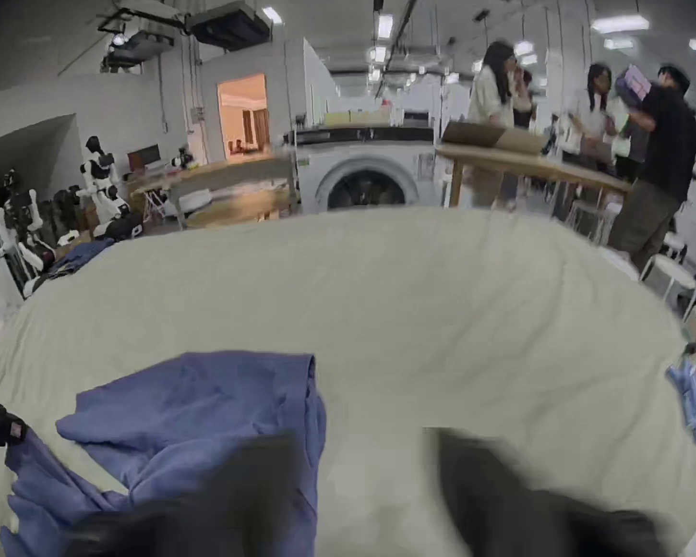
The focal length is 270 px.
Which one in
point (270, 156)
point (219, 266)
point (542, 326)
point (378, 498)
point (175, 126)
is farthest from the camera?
point (175, 126)

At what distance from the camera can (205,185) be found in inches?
49.92

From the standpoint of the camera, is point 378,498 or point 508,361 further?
point 508,361

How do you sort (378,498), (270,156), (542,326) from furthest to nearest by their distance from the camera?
(270,156) → (542,326) → (378,498)

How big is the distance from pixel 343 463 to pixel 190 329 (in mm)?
303

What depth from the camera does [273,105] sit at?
4964mm

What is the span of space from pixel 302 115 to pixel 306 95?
452mm

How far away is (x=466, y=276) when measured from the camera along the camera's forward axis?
440 mm

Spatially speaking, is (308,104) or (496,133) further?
(308,104)

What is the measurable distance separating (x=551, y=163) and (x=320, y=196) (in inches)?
45.97

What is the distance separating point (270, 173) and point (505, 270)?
1192 millimetres

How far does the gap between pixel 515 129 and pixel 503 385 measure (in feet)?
4.698

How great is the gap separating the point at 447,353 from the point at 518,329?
0.119m

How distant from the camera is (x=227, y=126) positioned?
17.489 ft

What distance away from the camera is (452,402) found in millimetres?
235

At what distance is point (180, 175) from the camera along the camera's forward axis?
127.2 centimetres

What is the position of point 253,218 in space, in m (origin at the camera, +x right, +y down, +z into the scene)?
(-0.495, -0.324, 1.374)

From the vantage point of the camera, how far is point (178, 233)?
84.8cm

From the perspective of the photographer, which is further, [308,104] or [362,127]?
[308,104]

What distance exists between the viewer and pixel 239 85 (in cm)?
488.2

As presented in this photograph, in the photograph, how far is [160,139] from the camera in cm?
442.3

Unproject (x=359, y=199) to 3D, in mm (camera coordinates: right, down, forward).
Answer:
(48, -357, 1211)

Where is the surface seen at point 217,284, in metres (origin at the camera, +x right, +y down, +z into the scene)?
(-0.245, 0.007, 0.479)
